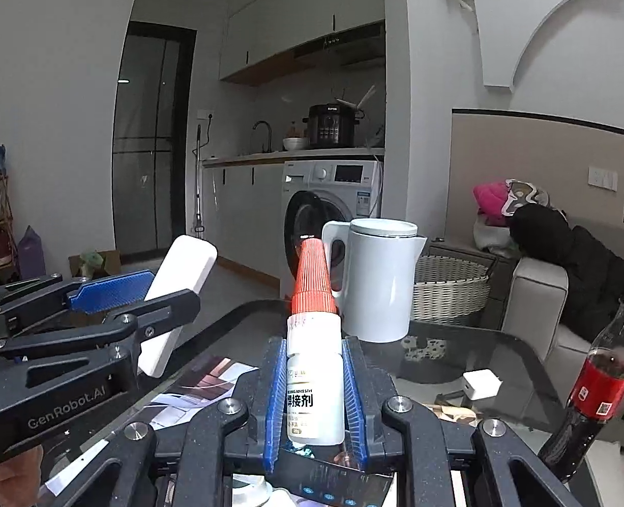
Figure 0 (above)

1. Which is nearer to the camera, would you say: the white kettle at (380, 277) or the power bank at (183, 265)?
the power bank
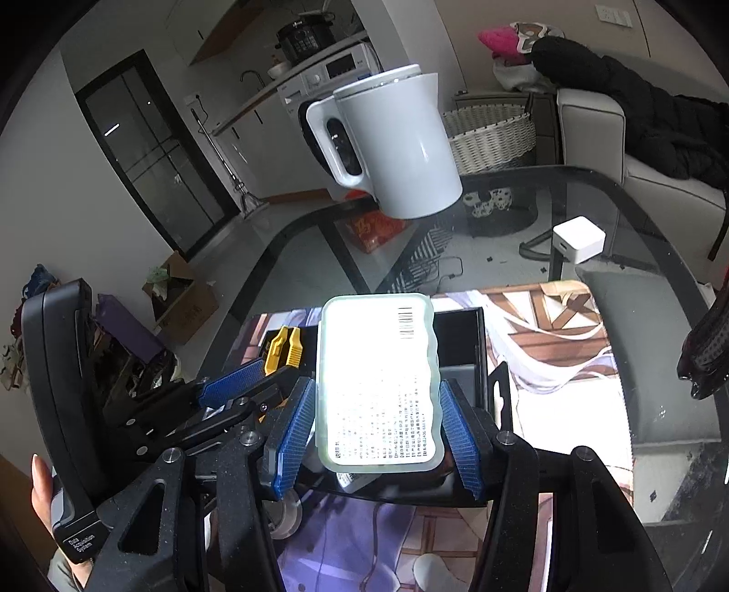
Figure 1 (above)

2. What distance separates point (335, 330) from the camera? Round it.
It's about 5 inches away.
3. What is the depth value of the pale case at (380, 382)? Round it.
The depth is 4 inches.
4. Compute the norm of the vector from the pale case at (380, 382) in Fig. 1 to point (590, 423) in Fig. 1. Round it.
Somewhere around 7 inches.
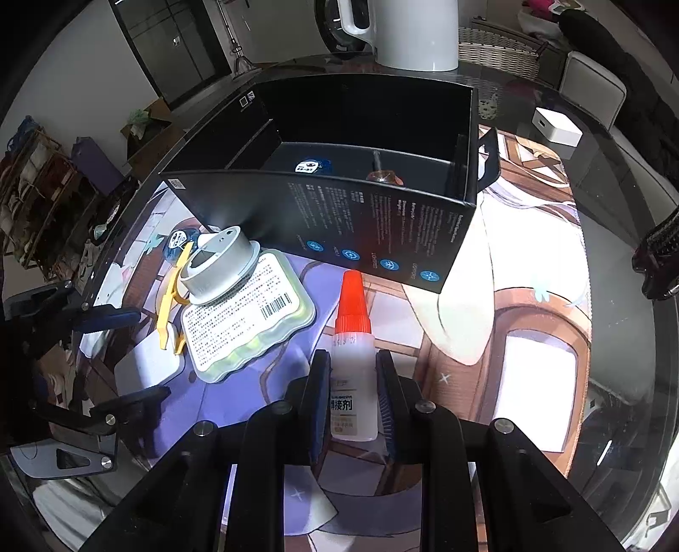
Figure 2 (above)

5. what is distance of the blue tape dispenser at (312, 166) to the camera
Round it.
It's 6 inches away.
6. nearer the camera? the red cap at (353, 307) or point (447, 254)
Point (447, 254) is in front.
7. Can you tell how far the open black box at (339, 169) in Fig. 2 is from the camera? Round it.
Close to 7 inches.
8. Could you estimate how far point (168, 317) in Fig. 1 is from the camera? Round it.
The depth is 45 inches.
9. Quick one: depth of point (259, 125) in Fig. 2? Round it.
It's roughly 7 inches from the lens.
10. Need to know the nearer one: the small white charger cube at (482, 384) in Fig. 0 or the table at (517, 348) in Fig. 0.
The nearer one is the small white charger cube.
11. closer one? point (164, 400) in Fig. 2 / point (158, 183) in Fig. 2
I'd say point (164, 400) in Fig. 2.
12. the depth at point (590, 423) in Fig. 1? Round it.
Approximately 6 inches.
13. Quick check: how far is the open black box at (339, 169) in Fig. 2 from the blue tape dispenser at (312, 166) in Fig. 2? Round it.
~1 inch
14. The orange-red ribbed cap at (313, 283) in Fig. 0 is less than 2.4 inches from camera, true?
No
